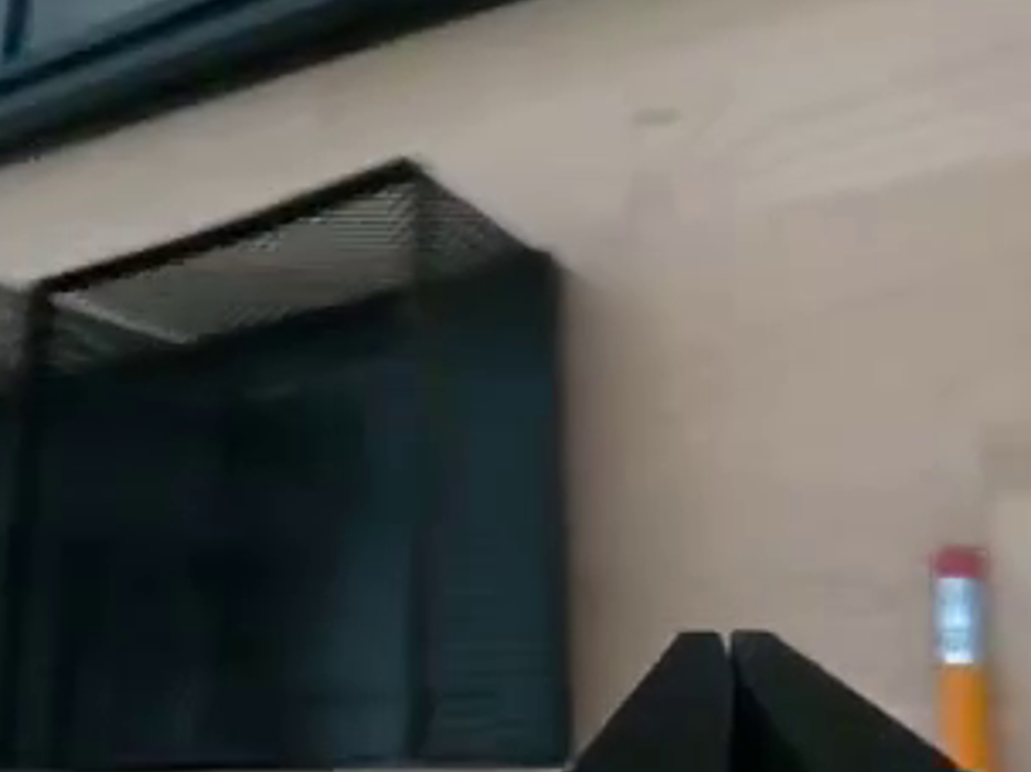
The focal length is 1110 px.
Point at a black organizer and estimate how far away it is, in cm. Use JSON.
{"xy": [260, 586], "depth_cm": 25.5}
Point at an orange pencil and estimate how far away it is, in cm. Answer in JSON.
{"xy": [957, 566], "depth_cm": 18.5}
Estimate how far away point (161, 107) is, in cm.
30.6
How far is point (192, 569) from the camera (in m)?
0.26
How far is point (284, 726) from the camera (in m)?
0.24
